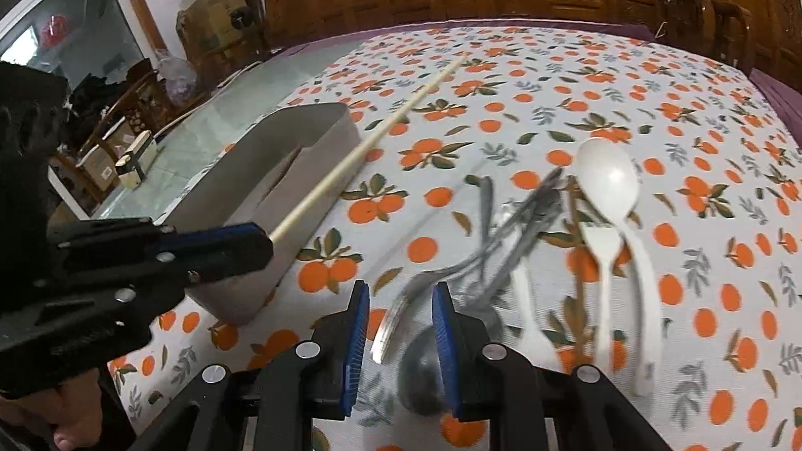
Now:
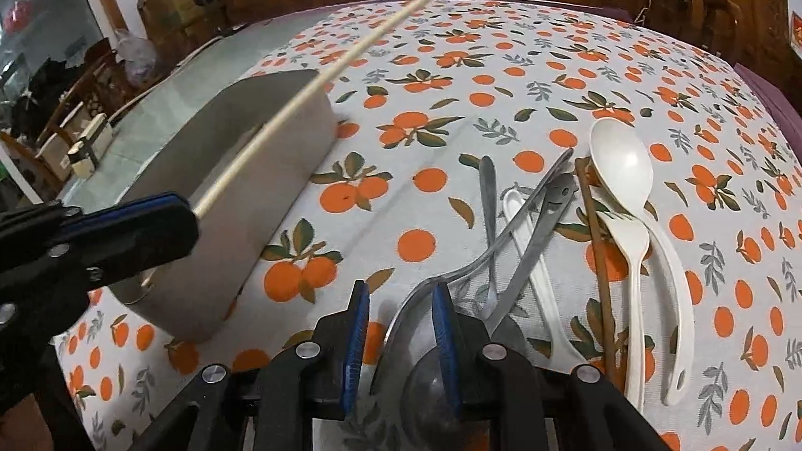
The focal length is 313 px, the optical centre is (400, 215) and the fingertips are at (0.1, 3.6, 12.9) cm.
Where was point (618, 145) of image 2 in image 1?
[603, 163]
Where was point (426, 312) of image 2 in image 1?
[424, 303]
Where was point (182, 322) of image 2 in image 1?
[229, 305]
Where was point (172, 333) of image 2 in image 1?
[218, 317]
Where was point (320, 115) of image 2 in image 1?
[350, 142]
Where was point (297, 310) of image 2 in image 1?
[323, 299]
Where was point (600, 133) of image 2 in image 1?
[586, 153]
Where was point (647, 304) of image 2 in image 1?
[623, 304]
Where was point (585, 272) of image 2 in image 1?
[564, 273]
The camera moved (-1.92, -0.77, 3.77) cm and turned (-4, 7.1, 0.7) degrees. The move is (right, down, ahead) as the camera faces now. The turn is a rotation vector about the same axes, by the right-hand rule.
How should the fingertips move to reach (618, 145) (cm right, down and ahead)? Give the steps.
In image 1: (603, 163)
Lens distortion: too large to triangulate
Depth by eye ~ 15.9 cm
Right of the camera ~ 13.8 cm
Down from the camera ~ -4.4 cm
Offset = (right, down, depth) - fingertips = (13.8, -4.4, 15.9) - (0.1, 3.6, 12.9) = (13.7, -8.0, 3.0) cm
Would the fingertips close on that exact spot? no
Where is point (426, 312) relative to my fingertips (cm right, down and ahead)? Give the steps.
In image 1: (424, 303)
Lens distortion: small
With the camera's turn undone = (424, 303) rotated by (4, -7.1, -0.7) degrees = (386, 280)
Shift in x = 386 - 426 = -40 px
Pixels from centre = 386 - 400 = -14 px
Depth = (focal length * move right - pixels from centre * move ahead) / shift = (313 * (-1.92) - (-14) * 3.77) / (-40) = (-600.96 - (-52.78)) / (-40) = -548.18 / (-40) = 13.7 cm
Right of the camera ~ 1.2 cm
Down from the camera ~ 4.4 cm
Offset = (right, down, depth) - fingertips = (1.2, 4.4, 13.7) - (0.1, 3.6, 12.9) = (1.1, 0.8, 0.8) cm
Would the fingertips close on that exact spot? maybe
